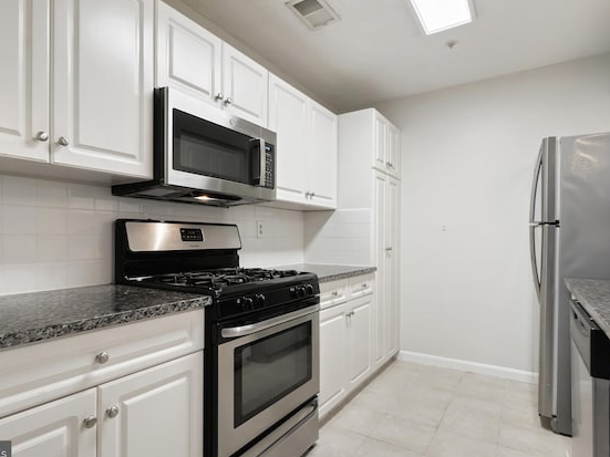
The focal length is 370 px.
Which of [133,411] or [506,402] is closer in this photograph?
[133,411]

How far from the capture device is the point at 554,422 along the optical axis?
2.23 meters

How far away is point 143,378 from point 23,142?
0.85m

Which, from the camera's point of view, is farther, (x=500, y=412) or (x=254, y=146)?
(x=500, y=412)

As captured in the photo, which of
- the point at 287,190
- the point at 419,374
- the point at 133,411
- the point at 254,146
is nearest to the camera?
the point at 133,411

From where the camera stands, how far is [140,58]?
1.49 metres

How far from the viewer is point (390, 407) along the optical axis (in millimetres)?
2523

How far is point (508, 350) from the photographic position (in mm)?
3115

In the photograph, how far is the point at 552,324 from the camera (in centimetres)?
225

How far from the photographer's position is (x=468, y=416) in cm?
244

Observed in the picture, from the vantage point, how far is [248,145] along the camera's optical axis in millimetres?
1995

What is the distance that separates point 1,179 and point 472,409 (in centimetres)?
293

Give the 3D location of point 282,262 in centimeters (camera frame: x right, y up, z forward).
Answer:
(-18, -28, 295)

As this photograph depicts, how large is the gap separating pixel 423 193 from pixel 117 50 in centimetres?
278

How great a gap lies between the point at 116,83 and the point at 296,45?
1.51 m

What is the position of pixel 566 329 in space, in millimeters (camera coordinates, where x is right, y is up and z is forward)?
(1514, -586, 2211)

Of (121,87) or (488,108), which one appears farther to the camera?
(488,108)

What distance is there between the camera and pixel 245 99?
2038mm

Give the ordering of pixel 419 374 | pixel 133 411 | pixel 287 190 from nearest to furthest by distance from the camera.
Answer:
pixel 133 411
pixel 287 190
pixel 419 374

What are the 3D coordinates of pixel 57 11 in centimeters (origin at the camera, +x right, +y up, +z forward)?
(-84, 73, 121)

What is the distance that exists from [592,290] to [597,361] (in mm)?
648

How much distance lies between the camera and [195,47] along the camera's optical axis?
1726mm

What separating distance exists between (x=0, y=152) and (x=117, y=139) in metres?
0.40
